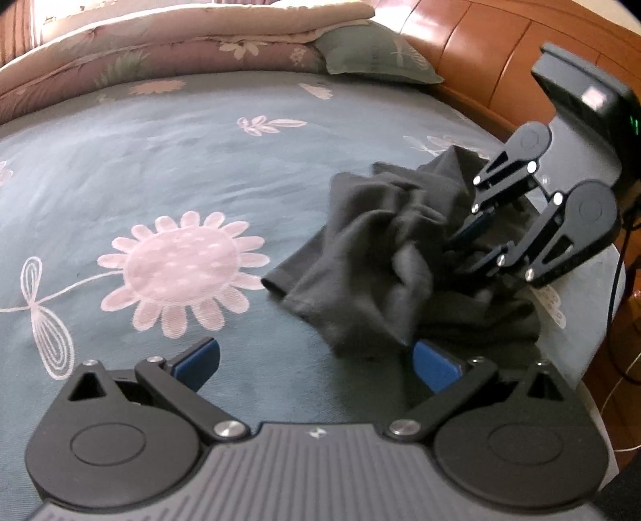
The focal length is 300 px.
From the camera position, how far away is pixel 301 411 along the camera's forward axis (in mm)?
169

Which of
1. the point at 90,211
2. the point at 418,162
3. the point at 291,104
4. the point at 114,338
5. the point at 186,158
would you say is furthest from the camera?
the point at 291,104

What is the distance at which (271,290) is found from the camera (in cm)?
22.7

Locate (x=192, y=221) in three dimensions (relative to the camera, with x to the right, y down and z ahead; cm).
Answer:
(-11.8, -4.7, 26.4)

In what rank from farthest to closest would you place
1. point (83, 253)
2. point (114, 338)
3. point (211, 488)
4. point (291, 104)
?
point (291, 104), point (83, 253), point (114, 338), point (211, 488)

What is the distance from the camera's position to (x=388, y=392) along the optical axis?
185 millimetres

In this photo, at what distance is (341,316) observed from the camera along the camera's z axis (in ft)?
0.506

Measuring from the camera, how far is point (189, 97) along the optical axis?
0.503 metres

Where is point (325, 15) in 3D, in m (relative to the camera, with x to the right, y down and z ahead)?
(0.025, -0.808, 0.693)

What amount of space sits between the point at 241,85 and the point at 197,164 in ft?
1.332

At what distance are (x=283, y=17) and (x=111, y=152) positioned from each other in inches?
27.88

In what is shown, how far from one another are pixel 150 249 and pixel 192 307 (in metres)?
0.076

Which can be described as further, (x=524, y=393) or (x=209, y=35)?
(x=209, y=35)

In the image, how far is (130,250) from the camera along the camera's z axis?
225 millimetres

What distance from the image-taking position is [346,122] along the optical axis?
502mm

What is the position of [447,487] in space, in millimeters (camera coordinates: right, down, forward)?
(25, 41, 42)

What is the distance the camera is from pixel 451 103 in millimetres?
824

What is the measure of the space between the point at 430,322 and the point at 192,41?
91.3 cm

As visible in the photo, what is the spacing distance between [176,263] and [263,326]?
9.3 cm

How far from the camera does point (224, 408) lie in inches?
6.32

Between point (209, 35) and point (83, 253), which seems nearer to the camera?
point (83, 253)

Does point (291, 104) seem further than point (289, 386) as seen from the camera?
Yes

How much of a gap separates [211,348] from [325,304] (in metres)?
0.065
